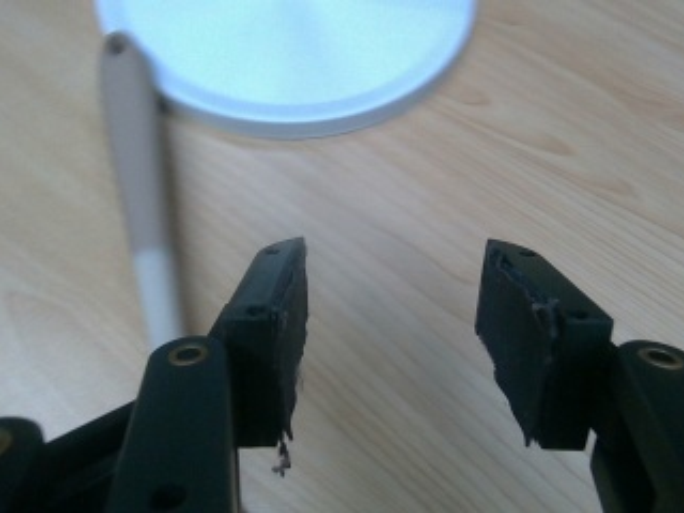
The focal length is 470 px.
I need to know which of point (84,88) and point (618,486) is farther from the camera.
[A] point (84,88) [B] point (618,486)
-> [A] point (84,88)
Is point (486,398) or point (674,212) the nearer one?
[A] point (486,398) [B] point (674,212)
-> [A] point (486,398)
Between point (439,317) and point (552,163), which is at greater depth?
[A] point (552,163) [B] point (439,317)
-> [A] point (552,163)
